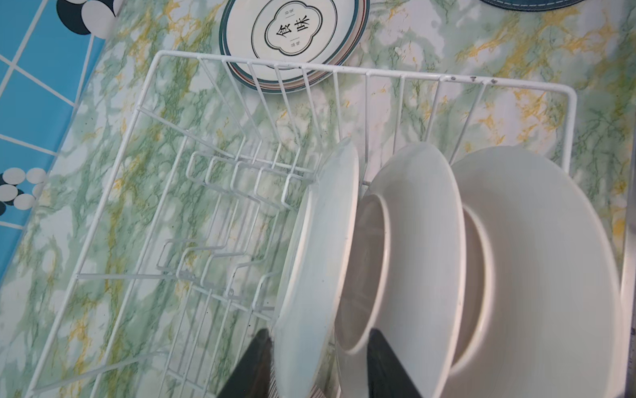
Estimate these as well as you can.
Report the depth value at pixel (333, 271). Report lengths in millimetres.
123

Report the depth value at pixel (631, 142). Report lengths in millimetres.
244

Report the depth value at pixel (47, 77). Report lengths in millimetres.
422

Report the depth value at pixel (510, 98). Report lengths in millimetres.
276

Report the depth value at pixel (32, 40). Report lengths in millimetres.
396

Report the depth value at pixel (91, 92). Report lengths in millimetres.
432

